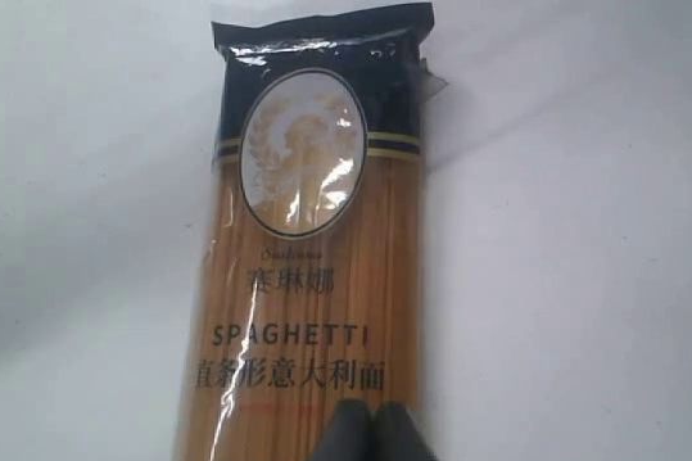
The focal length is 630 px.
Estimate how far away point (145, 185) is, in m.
0.294
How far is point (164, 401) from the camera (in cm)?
25.9
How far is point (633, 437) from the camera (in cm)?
22.0
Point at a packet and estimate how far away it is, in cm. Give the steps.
Location: (304, 321)
Edge pixels: (201, 288), (420, 309)
Size in the image = sqrt((420 - 201)^2 + (309 - 288)^2) = 220 px
Physical size: about 8.6 cm
Depth = focal length * physical size / size in the image = 630 * 8.6 / 220 = 24.6 cm
